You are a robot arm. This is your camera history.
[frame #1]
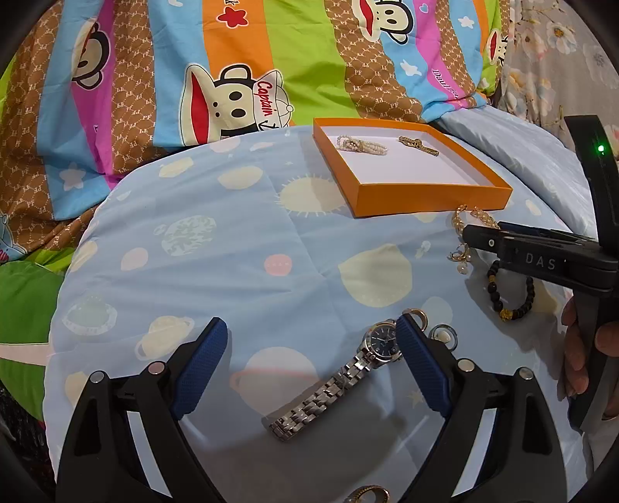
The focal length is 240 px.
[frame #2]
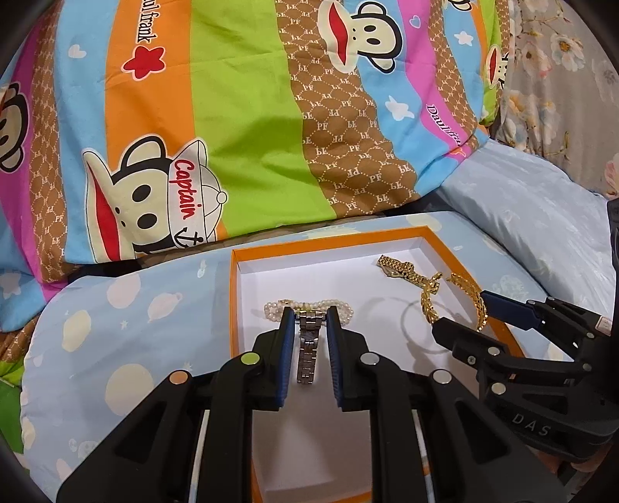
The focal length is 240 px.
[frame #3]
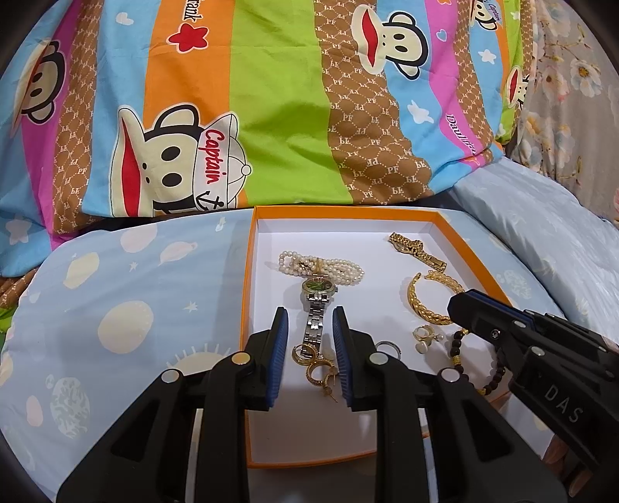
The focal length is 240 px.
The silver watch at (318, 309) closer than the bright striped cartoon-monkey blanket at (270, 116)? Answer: yes
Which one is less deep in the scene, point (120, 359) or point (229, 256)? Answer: point (120, 359)
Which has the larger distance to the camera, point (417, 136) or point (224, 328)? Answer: point (417, 136)
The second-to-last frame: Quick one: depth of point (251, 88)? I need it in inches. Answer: 10.6
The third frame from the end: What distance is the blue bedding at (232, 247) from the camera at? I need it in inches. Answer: 6.8
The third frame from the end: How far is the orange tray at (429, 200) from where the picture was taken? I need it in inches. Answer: 7.6
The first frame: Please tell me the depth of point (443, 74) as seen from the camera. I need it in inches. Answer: 18.6
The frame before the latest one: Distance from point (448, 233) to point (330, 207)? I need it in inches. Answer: 6.6
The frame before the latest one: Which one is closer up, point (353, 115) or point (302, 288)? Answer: point (302, 288)
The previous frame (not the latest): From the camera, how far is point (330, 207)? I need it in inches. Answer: 13.2
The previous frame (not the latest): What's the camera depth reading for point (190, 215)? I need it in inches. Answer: 10.8
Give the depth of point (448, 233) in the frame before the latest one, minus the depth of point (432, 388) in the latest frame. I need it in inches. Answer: 8.5
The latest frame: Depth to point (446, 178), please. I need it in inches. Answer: 13.3
